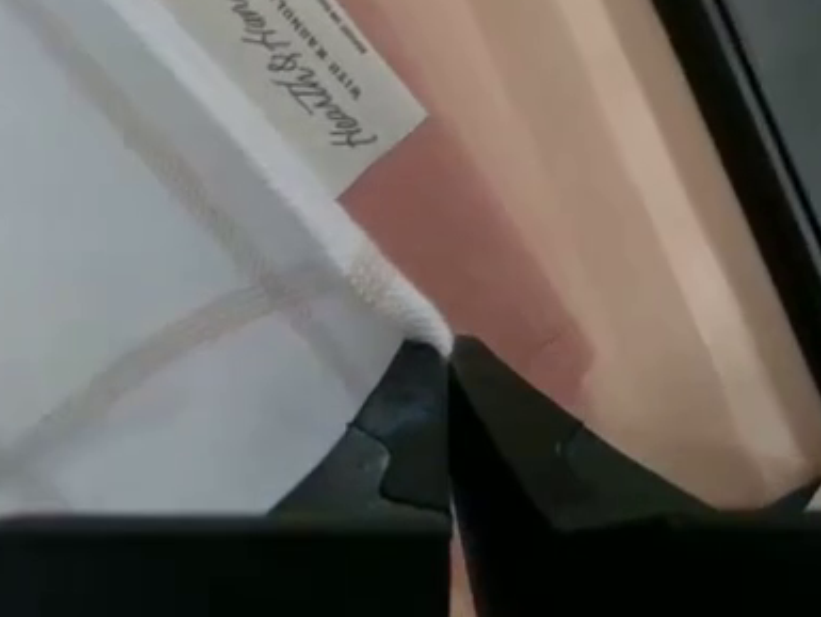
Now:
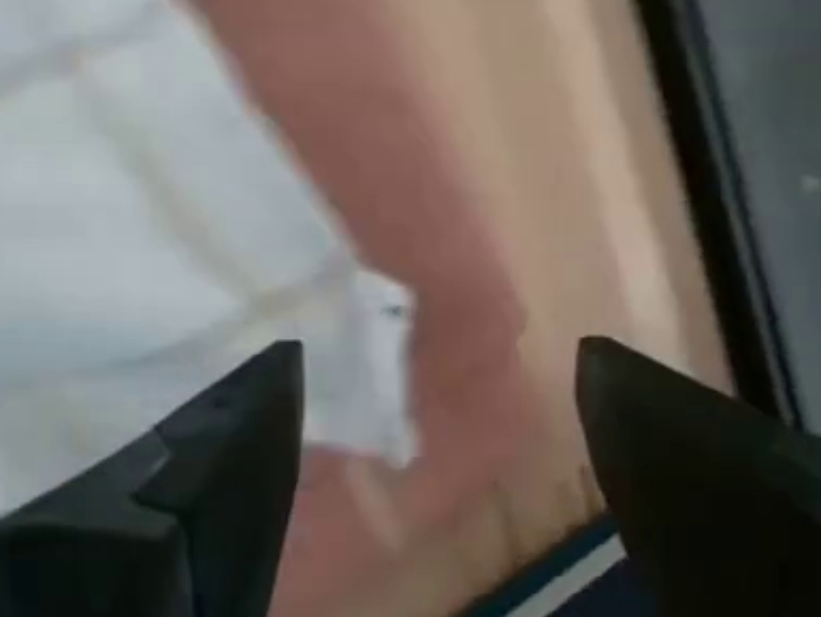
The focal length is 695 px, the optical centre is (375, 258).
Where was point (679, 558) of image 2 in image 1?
on the gripper
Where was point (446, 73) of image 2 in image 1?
[469, 93]
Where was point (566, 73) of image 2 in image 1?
[595, 82]
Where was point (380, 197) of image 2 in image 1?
[414, 232]
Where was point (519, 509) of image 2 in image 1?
hidden
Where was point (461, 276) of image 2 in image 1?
[513, 311]
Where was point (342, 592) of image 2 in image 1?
out of view
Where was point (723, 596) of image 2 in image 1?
on the gripper
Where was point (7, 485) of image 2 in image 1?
out of view
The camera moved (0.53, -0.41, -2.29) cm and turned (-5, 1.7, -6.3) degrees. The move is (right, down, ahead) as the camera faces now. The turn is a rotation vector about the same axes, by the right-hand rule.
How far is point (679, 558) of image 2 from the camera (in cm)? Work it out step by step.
Match in image 1: it moves with the camera, so can't triangulate
Estimated depth ~ 7.8 cm
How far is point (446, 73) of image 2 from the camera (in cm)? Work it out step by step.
Match in image 1: (469, 93)
Lens distortion: small
Corrected for the turn = (469, 93) rotated by (5, -1.7, 6.3) degrees = (471, 39)
Parallax in y = 39 - 73 = -34 px
Pixels from centre = 39 - 258 = -219 px
Depth = (focal length * move down - pixels from centre * move ahead) / parallax = (695 * (-0.41) - (-219) * (-2.29)) / (-34) = (-284.95 - 501.51) / (-34) = -786.46 / (-34) = 23.1 cm
